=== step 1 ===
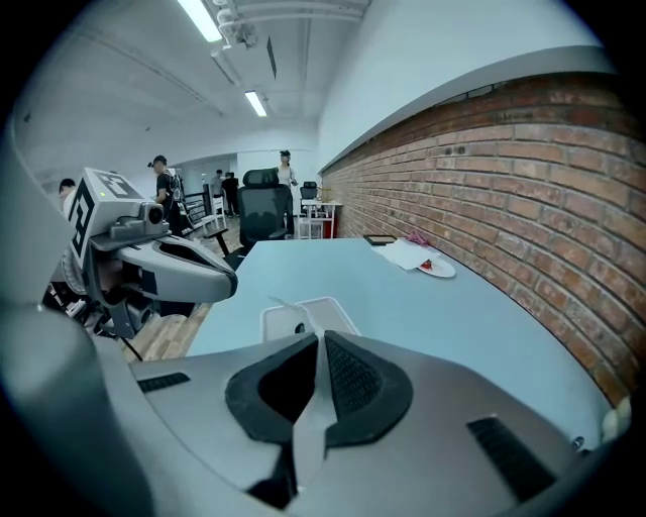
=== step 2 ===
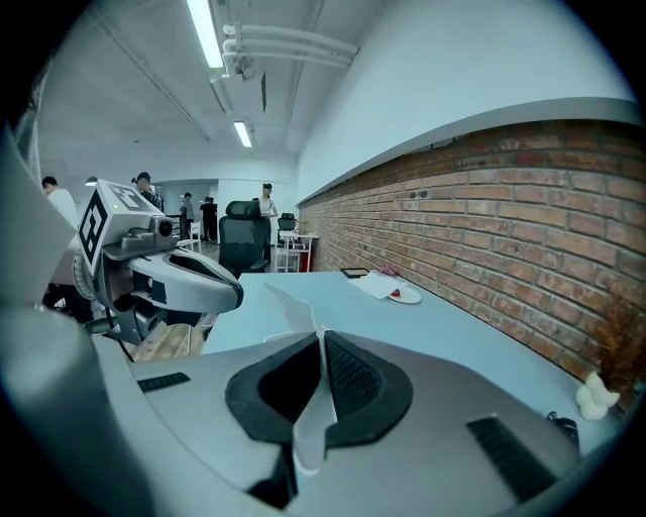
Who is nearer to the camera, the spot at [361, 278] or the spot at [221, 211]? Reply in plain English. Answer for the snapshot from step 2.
It looks like the spot at [361, 278] is nearer.
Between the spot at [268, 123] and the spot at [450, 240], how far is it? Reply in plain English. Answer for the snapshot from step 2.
Estimated: 401.7 centimeters.
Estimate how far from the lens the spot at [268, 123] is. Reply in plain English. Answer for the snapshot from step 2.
That's 264.2 centimeters.
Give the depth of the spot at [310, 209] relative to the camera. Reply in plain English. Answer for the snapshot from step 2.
I'd estimate 301.5 centimeters.
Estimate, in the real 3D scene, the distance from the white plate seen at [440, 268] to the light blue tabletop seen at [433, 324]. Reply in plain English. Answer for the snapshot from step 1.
They're about 27.2 centimeters apart.
